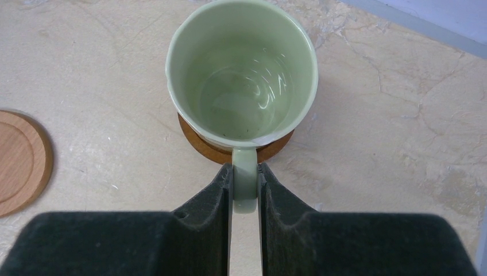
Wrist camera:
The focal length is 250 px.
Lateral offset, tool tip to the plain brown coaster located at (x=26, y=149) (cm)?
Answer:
Left by 18.5 centimetres
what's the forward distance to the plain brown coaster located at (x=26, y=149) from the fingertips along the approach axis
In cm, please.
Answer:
4.3 centimetres
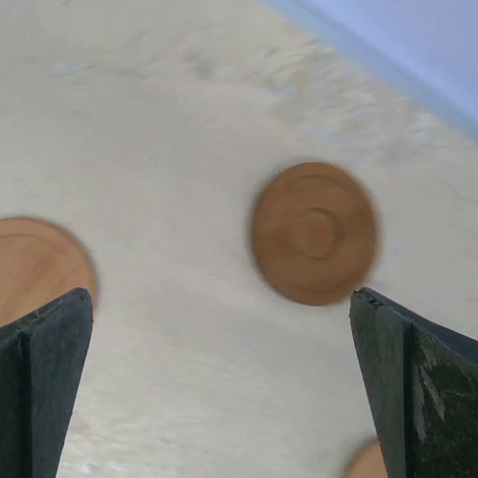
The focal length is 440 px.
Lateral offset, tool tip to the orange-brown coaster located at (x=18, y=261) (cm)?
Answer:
Left by 12.7 centimetres
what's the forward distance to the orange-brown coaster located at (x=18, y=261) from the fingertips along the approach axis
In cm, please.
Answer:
8.4 centimetres
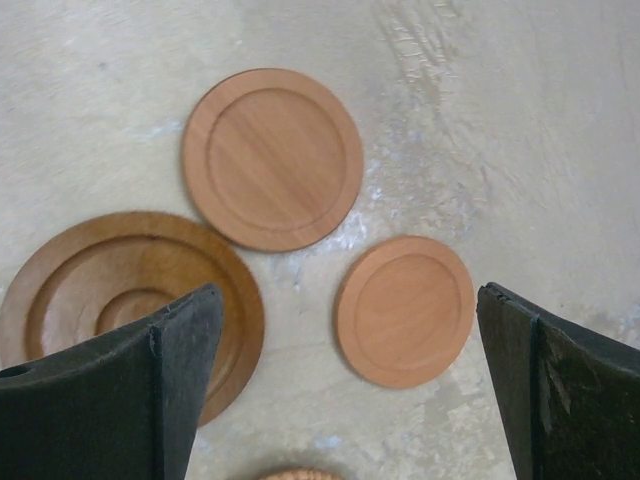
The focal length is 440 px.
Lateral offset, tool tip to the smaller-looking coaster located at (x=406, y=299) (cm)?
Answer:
Right by 3.2 centimetres
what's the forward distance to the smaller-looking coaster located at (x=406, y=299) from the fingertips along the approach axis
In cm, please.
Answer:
5.2 centimetres
